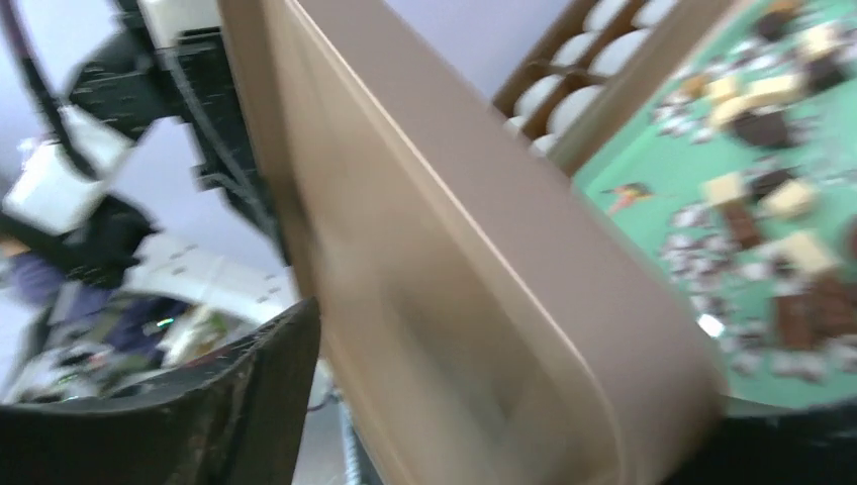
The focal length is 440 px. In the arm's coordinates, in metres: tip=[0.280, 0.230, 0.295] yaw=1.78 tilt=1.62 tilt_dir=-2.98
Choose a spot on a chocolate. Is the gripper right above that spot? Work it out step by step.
Chocolate: at (763, 130)
Spot straight below the gripper: (703, 483)
Error right in the picture ≈ 0.158 m
Error up in the picture ≈ 0.228 m
Picture right, in the arm's axes = (cos(yaw), sin(yaw)) = (cos(1.78), sin(1.78)) = (-0.208, 0.978)
Picture up, in the arm's axes = (-sin(yaw), cos(yaw)) = (-0.978, -0.208)
Move = error right × picture right + error up × picture up = 0.158 × (-0.208, 0.978) + 0.228 × (-0.978, -0.208) = (-0.256, 0.107) m
Goal = tip + move = (0.280, 0.230) + (-0.256, 0.107) = (0.024, 0.337) m
Length of the move = √((-0.256)² + 0.107²) = 0.277 m
Lined up (within 0.02 m)? 0.277 ≥ 0.02, so no
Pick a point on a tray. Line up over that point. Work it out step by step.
Tray: at (665, 156)
Spot straight below the gripper: (703, 483)
Error right in the picture ≈ 0.088 m (measured in the arm's xy plane; from this camera angle, the point appears left of the landing spot)
Error up in the picture ≈ 0.284 m
Picture right, in the arm's axes = (cos(yaw), sin(yaw)) = (cos(1.78), sin(1.78)) = (-0.208, 0.978)
Picture up, in the arm's axes = (-sin(yaw), cos(yaw)) = (-0.978, -0.208)
Move = error right × picture right + error up × picture up = 0.088 × (-0.208, 0.978) + 0.284 × (-0.978, -0.208) = (-0.296, 0.027) m
Goal = tip + move = (0.280, 0.230) + (-0.296, 0.027) = (-0.016, 0.257) m
Length of the move = √((-0.296)² + 0.027²) = 0.297 m
Lined up to begin with (within 0.02 m)? 0.297 ≥ 0.02, so no
